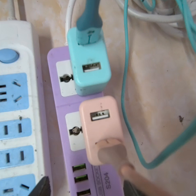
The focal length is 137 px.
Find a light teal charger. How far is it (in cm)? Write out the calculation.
Location: (90, 68)
Endpoints: (68, 43), (104, 40)
Size in the image = sqrt((104 - 68)^2 + (43 - 40)^2) = 36 px
Real size ≈ 2.5 cm
Depth = focal length * real size / size in the image = 137 * 2.5 / 36 = 9.5 cm
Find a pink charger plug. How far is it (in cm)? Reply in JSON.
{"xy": [99, 126], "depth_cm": 8.8}
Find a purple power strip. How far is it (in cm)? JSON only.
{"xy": [61, 104], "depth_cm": 13.3}
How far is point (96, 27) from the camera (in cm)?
7.6
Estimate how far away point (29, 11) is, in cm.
17.1
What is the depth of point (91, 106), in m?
0.09
